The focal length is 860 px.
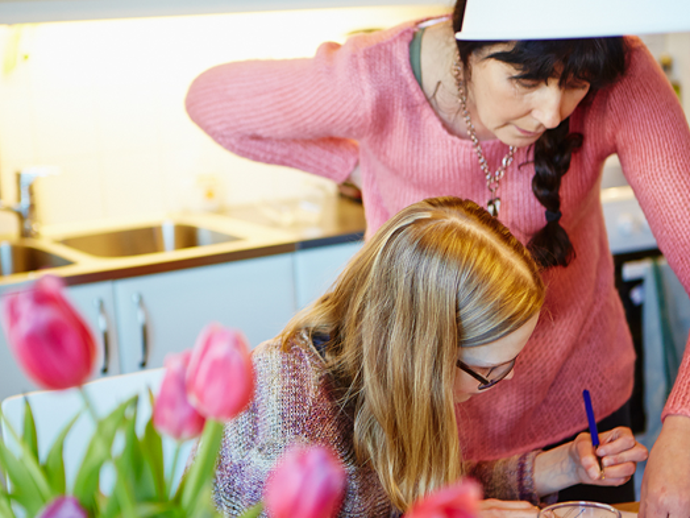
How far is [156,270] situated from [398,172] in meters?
0.86

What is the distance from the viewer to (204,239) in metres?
2.32

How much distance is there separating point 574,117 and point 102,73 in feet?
5.04

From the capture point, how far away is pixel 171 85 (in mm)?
2398

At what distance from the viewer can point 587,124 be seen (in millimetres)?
1161

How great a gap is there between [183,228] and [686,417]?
166 centimetres

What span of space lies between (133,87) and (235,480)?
162 cm

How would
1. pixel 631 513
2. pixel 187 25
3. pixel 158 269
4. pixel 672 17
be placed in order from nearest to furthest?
pixel 672 17
pixel 631 513
pixel 158 269
pixel 187 25

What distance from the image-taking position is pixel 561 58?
0.94 meters

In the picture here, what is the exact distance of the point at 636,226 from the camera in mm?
2319

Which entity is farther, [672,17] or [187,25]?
[187,25]

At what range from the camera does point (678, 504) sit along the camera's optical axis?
2.91ft

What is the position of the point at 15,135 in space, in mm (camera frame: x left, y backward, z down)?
(861, -2249, -323)

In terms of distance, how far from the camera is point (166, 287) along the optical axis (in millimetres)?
1939

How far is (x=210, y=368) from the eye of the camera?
407 mm

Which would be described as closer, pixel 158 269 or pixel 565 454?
pixel 565 454

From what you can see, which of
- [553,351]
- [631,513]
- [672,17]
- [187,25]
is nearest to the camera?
[672,17]

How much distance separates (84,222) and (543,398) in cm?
152

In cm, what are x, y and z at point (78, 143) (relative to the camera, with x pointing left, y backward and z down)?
(72, -232, -31)

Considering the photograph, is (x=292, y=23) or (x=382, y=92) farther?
(x=292, y=23)

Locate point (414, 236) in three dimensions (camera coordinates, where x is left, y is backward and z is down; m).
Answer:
(-0.08, -0.98, -0.03)

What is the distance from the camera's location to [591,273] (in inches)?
50.8

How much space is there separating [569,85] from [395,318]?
13.1 inches
